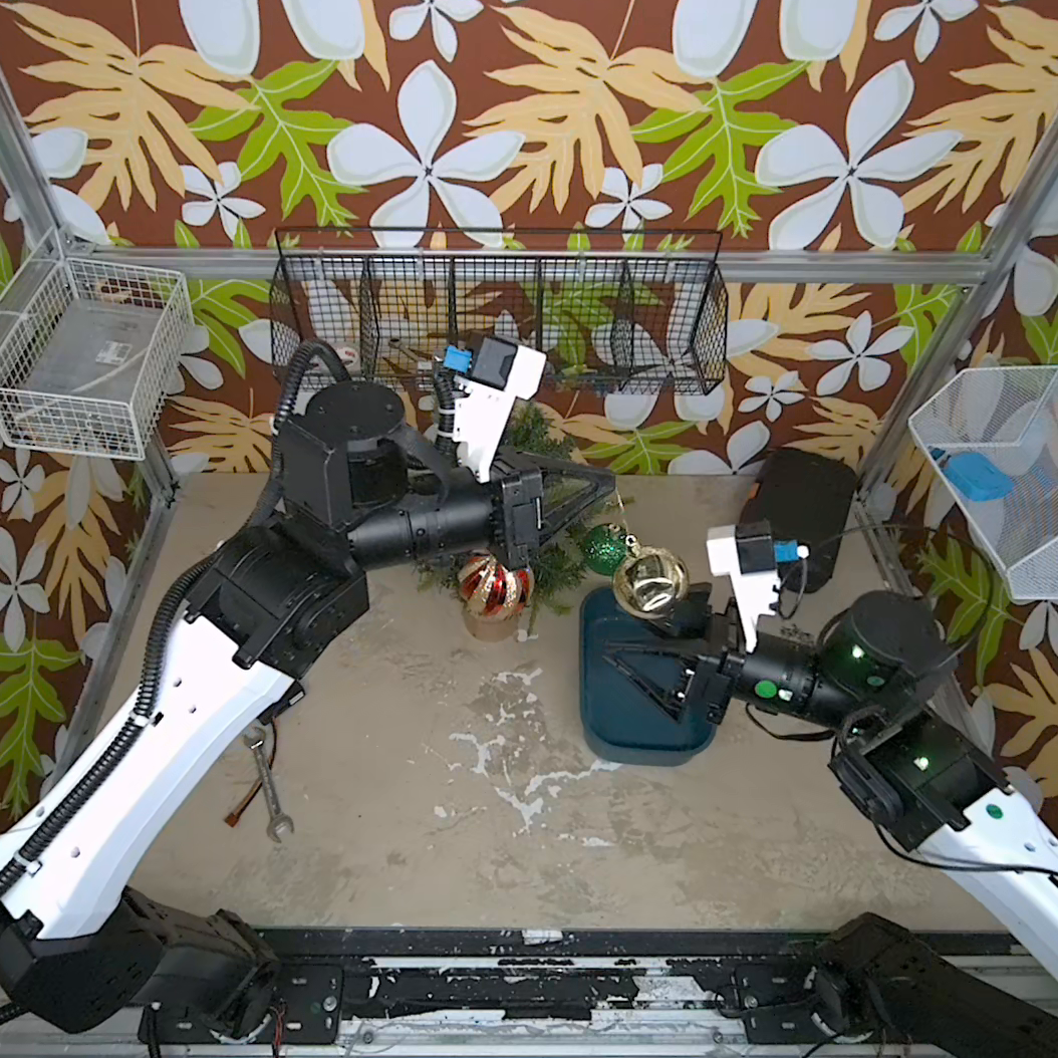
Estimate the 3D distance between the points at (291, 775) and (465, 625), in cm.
30.7
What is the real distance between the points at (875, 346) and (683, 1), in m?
0.562
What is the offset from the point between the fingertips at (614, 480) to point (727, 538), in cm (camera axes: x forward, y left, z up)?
1.4, -8.5, -4.1
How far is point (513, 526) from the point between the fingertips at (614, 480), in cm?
10.3
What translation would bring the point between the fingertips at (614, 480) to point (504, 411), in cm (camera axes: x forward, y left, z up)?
-5.2, 8.1, 3.9
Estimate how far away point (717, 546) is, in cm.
54.4
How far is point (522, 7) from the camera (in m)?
0.744
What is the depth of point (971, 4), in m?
0.755
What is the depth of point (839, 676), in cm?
51.8
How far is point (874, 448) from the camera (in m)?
1.210
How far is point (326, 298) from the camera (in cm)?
97.6
